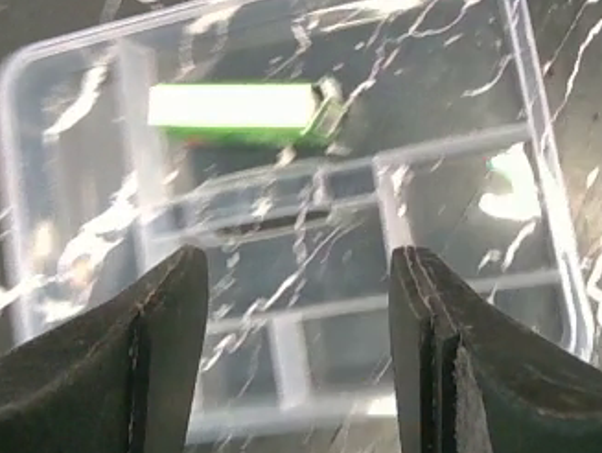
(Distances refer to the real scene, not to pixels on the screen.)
As the crow flies, the spot at (175,17) to the spot at (302,394) is 15.8 centimeters.
The distance between the camera and the spot at (142,58) comes out to 29.8 centimeters.
Looking through the camera, the spot at (402,46) is about 26.7 centimeters away.
The estimated depth of the spot at (175,17) from the camera is 29.3 centimeters.
From where the picture was taken, the spot at (578,245) is about 24.8 centimeters away.
